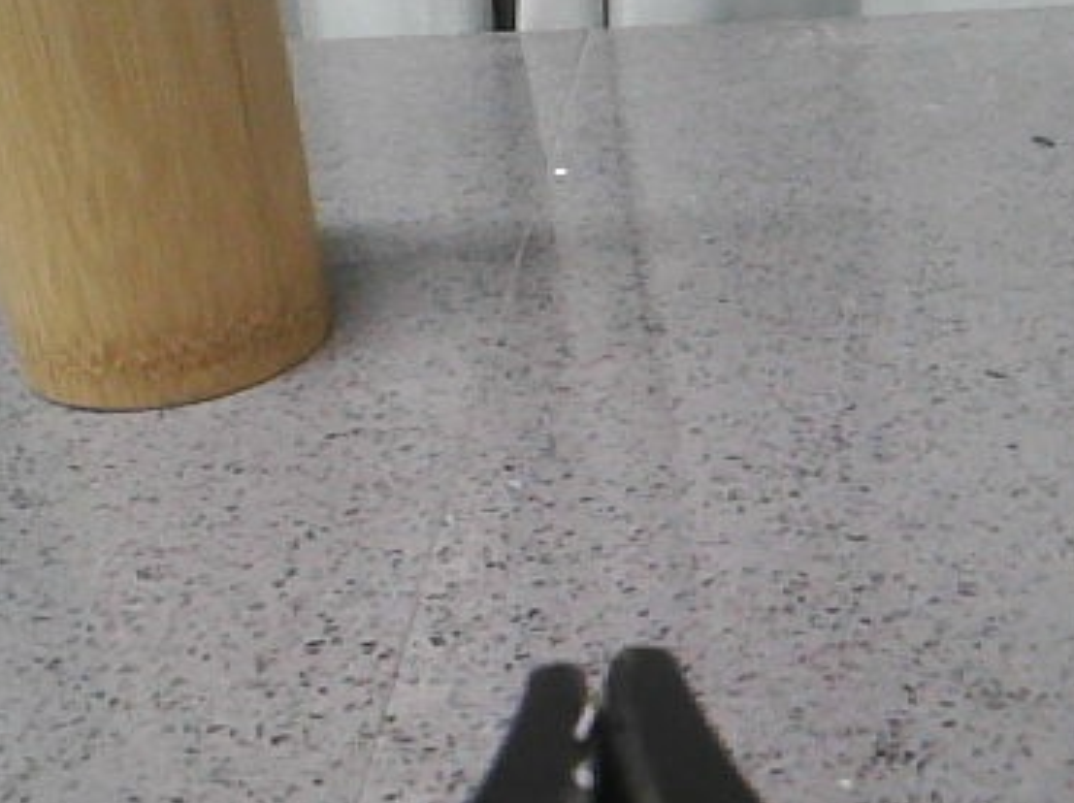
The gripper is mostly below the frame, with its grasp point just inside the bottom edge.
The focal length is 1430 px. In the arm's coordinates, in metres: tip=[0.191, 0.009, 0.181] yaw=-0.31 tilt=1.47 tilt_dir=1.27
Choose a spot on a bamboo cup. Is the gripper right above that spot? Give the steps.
Bamboo cup: pixel (117, 106)
Spot straight below the gripper: below the picture
Error right in the picture: about -0.104 m
Error up in the picture: about 0.211 m
Picture right, in the arm's axes = (cos(yaw), sin(yaw)) = (cos(-0.31), sin(-0.31)) = (0.952, -0.305)
Picture up, in the arm's axes = (-sin(yaw), cos(yaw)) = (0.305, 0.952)
Move = error right * picture right + error up * picture up = -0.104 * (0.952, -0.305) + 0.211 * (0.305, 0.952) = (-0.035, 0.233) m
Goal = tip + move = (0.191, 0.009) + (-0.035, 0.233) = (0.156, 0.242) m
Distance to move = sqrt((-0.035)^2 + 0.233^2) = 0.236 m
Lined up (within 0.02 m)? 0.236 >= 0.02, so no
